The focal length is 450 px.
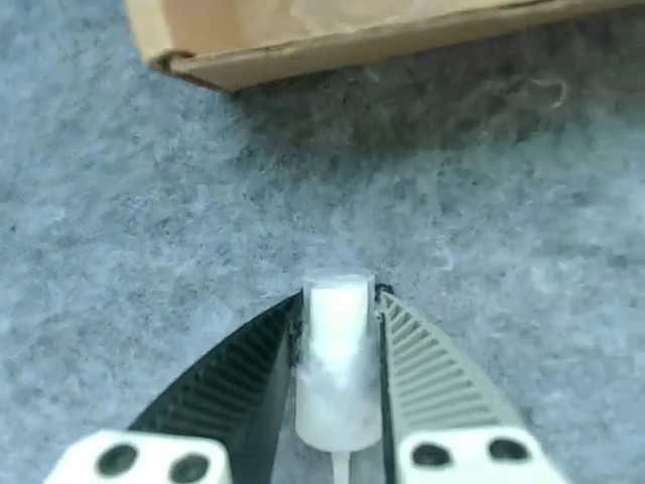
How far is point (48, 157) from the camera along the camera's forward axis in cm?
11.6

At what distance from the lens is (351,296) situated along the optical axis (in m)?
0.110

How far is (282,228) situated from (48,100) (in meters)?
0.066

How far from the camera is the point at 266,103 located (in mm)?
110

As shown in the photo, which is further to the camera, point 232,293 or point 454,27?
point 232,293

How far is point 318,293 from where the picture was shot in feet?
0.364

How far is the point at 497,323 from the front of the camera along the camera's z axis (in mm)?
120

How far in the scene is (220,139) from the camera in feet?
0.371

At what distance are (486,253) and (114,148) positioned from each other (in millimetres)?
98

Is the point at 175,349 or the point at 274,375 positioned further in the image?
the point at 175,349

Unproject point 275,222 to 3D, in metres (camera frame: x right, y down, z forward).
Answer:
(-0.012, -0.005, 0.117)

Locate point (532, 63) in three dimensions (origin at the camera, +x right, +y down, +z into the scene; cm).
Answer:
(4.8, -4.1, 10.5)

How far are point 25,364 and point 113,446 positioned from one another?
77mm

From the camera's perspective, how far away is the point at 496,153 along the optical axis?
0.110 m

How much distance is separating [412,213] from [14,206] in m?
0.104

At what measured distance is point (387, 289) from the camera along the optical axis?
12.0 centimetres

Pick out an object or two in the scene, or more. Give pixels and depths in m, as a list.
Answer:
- grey carpet (524, 232): 0.114 m

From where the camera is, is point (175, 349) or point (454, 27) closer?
point (454, 27)
